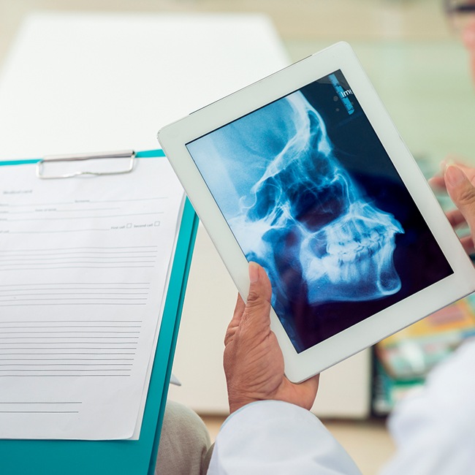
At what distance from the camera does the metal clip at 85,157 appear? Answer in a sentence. The metal clip at 85,157 sits 0.84 meters from the camera.
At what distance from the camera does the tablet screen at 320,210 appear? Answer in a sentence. The tablet screen at 320,210 sits 0.75 meters from the camera.
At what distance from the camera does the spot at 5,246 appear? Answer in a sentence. The spot at 5,246 sits 0.80 meters from the camera.
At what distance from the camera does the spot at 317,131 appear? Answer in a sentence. The spot at 317,131 sits 0.75 meters from the camera.
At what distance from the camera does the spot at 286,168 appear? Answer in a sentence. The spot at 286,168 sits 0.75 meters from the camera.
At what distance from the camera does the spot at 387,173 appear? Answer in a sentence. The spot at 387,173 sits 0.77 meters from the camera.
